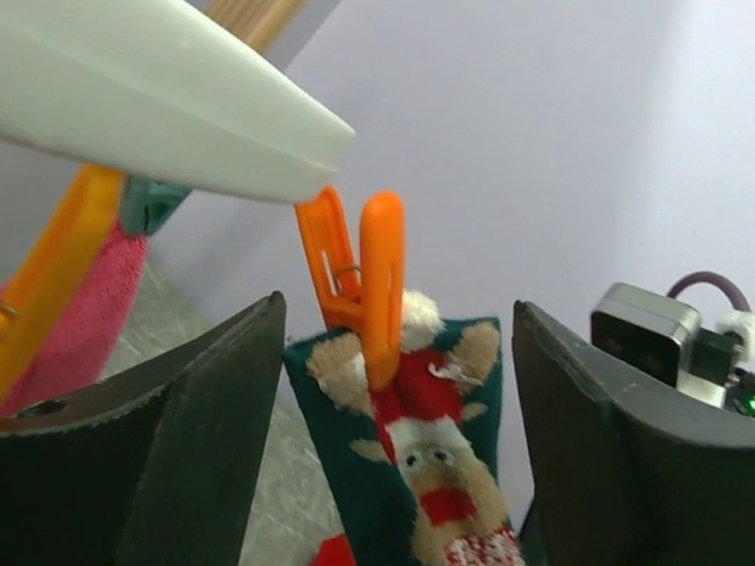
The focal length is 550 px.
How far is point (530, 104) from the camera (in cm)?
70.9
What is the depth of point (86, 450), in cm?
6.2
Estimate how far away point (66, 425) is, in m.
0.064
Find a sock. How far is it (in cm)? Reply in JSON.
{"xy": [408, 451], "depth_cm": 16.2}
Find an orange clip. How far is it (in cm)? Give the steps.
Pixel: (360, 296)
Edge pixels: (315, 288), (402, 288)
Size in the image = 402 - 315 = 87 px
Physical size ~ 2.5 cm
Distance from the camera = focal length * physical size / size in the image = 550 * 2.5 / 87 = 15.8 cm
